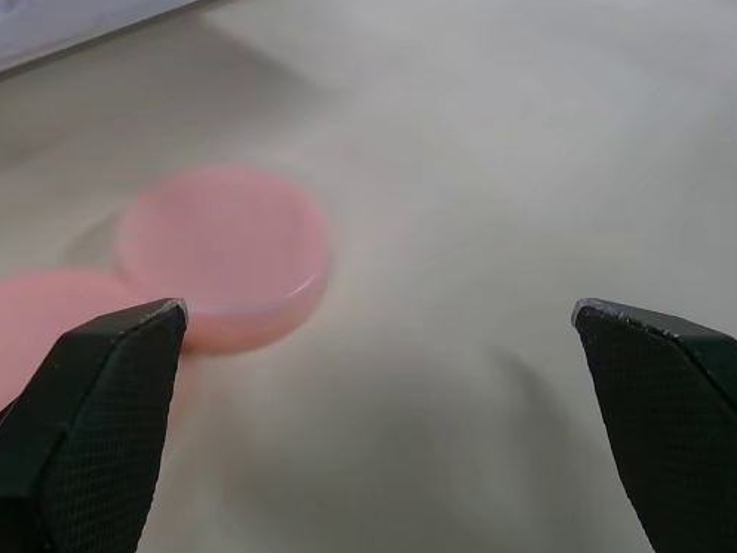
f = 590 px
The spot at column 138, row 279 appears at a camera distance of 135 millimetres.
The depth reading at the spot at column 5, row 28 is 177 millimetres.
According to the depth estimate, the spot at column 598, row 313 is 98 millimetres from the camera.
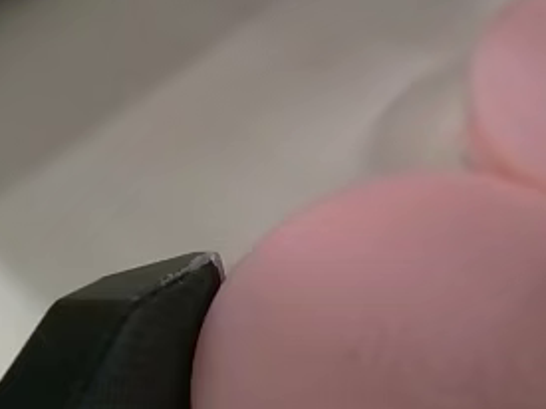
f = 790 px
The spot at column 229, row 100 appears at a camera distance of 140 millimetres.
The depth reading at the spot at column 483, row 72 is 110 millimetres.
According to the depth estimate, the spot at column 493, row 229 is 87 millimetres from the camera.
